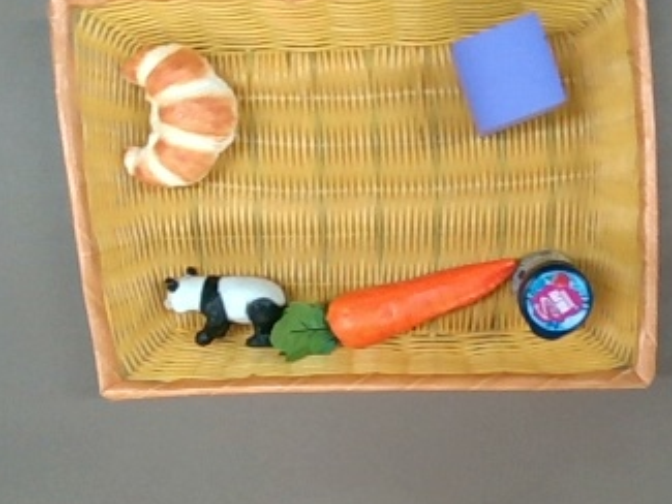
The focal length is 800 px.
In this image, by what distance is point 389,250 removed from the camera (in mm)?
607

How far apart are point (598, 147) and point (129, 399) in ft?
1.347

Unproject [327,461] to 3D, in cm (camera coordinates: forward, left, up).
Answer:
(63.1, 0.6, -16.7)

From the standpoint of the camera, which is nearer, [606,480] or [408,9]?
[408,9]

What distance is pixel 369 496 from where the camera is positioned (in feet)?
2.064

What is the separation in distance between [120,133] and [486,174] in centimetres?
27.1

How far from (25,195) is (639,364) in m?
0.476

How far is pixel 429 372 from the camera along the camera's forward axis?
1.849ft

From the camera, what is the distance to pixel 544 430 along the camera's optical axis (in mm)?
604

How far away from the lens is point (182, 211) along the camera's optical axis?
0.627 m

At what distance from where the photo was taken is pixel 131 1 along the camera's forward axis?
22.45 inches

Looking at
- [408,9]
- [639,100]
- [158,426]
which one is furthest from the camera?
[158,426]

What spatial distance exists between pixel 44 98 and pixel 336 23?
0.233 m

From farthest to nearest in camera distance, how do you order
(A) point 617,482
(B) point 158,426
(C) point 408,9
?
1. (B) point 158,426
2. (A) point 617,482
3. (C) point 408,9

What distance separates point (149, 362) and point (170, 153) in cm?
15.4

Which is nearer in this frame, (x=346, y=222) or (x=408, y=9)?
(x=408, y=9)

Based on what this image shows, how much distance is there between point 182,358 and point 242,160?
0.155 m

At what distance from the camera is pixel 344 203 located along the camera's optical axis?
61.0cm

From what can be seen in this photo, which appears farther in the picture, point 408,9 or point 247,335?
point 247,335

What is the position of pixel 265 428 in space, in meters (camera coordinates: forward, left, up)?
(0.636, 0.055, -0.141)

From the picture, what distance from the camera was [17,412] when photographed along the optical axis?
0.665 m

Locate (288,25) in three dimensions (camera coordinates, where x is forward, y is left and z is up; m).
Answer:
(0.579, 0.032, 0.158)

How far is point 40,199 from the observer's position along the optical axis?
64.7 centimetres
